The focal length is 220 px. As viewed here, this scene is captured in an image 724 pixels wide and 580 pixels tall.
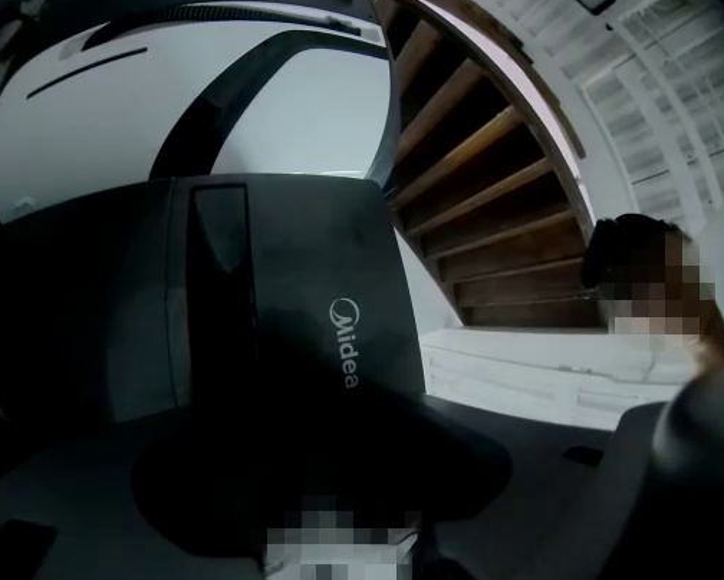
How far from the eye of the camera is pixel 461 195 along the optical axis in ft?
4.432

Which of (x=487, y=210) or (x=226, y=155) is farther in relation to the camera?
(x=487, y=210)

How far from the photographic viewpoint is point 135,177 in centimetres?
19.2

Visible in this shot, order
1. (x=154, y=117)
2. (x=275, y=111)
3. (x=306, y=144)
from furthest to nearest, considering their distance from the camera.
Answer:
(x=306, y=144) → (x=275, y=111) → (x=154, y=117)

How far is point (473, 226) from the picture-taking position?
150.2 centimetres

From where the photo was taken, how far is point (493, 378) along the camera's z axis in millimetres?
2067

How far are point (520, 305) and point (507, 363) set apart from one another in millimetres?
493

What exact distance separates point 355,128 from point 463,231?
146.6cm

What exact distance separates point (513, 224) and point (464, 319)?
1.215 metres

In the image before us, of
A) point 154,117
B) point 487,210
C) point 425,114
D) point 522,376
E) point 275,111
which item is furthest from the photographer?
point 522,376

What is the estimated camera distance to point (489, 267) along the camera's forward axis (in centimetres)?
160.5

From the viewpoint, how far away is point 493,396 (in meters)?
2.071

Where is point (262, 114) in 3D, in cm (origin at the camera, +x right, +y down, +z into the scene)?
(-14.8, -28.0, 26.4)

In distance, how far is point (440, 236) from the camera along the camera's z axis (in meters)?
1.796

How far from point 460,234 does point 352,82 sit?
1.515 m

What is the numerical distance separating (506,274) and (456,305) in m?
0.706

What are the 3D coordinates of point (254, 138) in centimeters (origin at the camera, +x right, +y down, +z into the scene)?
(-16.2, -24.3, 27.7)

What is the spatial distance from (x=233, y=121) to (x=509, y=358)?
7.058 ft

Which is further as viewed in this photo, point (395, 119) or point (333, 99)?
point (395, 119)

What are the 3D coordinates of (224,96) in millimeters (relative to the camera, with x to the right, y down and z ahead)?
(-189, -285, 213)

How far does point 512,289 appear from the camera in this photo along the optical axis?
160.7 cm

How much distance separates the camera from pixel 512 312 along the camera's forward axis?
175.8 cm

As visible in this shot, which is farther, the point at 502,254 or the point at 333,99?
the point at 502,254
